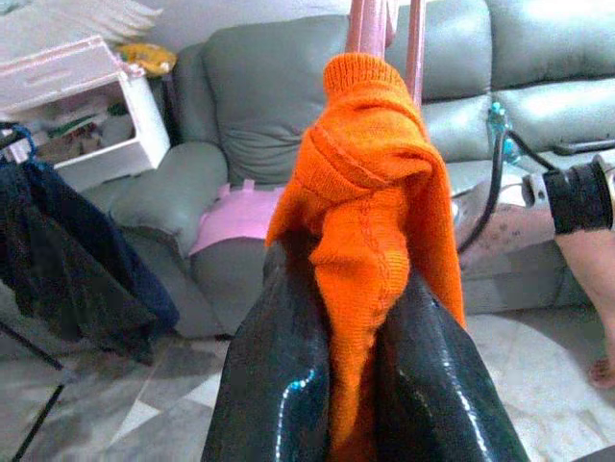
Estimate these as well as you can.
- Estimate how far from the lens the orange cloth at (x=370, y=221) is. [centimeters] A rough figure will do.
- 7 centimeters from the camera.
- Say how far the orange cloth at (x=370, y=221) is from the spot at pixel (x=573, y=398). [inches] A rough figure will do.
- roughly 50 inches
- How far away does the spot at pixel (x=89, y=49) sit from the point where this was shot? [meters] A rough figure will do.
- Somewhere near 1.04 meters.
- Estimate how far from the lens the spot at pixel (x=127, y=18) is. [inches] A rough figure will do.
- That's 55 inches.
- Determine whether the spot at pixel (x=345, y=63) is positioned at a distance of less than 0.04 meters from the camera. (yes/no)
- no
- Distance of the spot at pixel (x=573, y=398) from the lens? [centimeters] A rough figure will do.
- Estimated at 103 centimeters.
